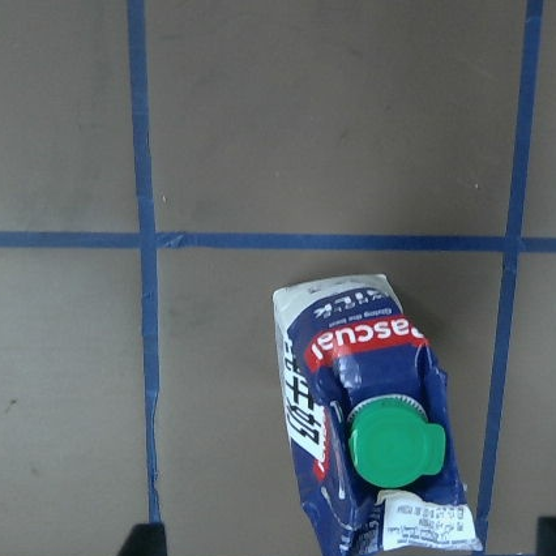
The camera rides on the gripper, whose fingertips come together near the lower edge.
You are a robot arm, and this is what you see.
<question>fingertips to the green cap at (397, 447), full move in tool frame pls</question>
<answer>0.9 in to the right, 0.1 in up, 2.3 in forward</answer>
